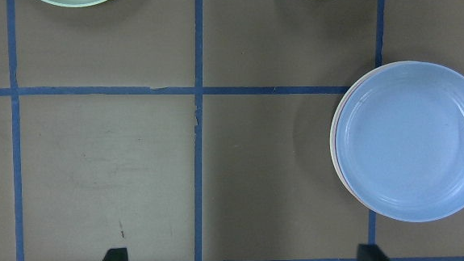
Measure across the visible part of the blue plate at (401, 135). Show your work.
Real size ~ 20.5 cm
Edge pixels: (400, 62), (400, 219)
Size in pixels = 219 - 62 = 157 px
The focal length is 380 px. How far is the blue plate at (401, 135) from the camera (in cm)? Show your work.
Depth = focal length * real size / size in pixels = 380 * 20.5 / 157 = 49.6 cm
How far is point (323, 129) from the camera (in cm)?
51.4
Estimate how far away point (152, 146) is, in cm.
51.0
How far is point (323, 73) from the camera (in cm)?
50.5
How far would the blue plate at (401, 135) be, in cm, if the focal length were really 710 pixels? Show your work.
Depth = focal length * real size / size in pixels = 710 * 20.5 / 157 = 92.7 cm
